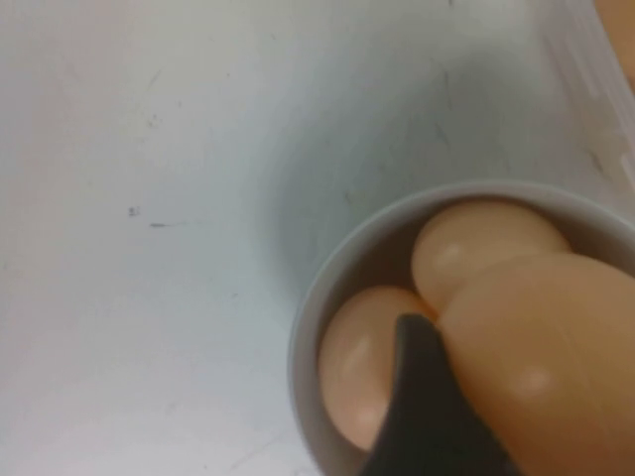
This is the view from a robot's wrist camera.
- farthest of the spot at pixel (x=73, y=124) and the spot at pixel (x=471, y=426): The spot at pixel (x=73, y=124).
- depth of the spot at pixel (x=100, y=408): 256 mm.
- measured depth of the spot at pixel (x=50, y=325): 256 mm.
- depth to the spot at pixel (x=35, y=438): 264 mm.
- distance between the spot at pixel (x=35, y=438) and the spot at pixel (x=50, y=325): 52 mm.
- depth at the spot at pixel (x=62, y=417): 260 mm.
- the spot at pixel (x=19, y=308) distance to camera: 258 mm.
